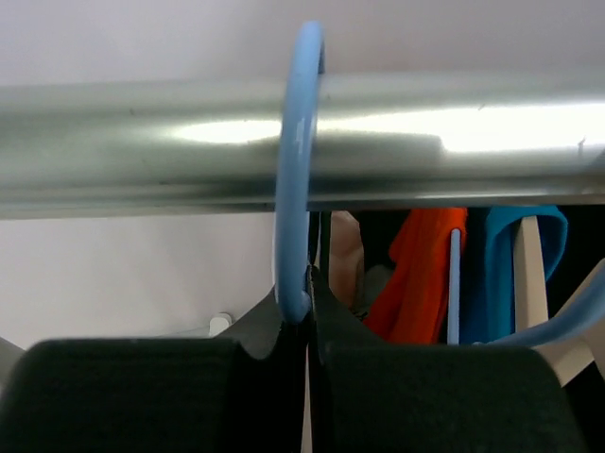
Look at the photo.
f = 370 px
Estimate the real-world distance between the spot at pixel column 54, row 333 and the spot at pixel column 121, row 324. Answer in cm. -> 8.8 cm
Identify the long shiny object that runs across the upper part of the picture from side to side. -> It is a metal rail.
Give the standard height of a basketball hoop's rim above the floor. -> 10 feet (about 3.05 m)
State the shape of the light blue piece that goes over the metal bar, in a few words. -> A curved hook
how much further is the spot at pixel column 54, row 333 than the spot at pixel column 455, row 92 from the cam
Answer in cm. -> 42.2 cm
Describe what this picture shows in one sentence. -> A close-up from a gripper camera shows a light blue hanger hook over a shiny metal rail, with orange and blue fabric and other hangers below and dark gripper jaws at the bottom edge.
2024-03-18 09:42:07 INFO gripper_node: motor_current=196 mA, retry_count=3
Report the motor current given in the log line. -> The motor current is 196 mA.
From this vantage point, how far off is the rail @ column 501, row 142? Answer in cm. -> 7.6 cm
